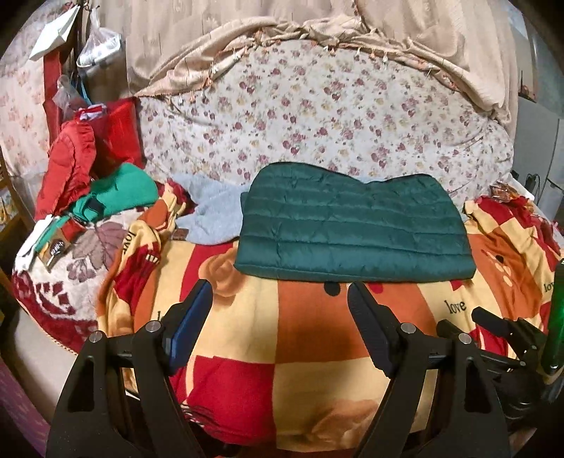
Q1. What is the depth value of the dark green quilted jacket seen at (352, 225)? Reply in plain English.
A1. The dark green quilted jacket seen at (352, 225) is at a depth of 334mm.

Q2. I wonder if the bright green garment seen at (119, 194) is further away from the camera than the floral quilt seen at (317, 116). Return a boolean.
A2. false

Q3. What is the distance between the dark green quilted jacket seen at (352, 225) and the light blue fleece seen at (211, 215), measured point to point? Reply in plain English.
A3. The dark green quilted jacket seen at (352, 225) and the light blue fleece seen at (211, 215) sit about 340mm from each other.

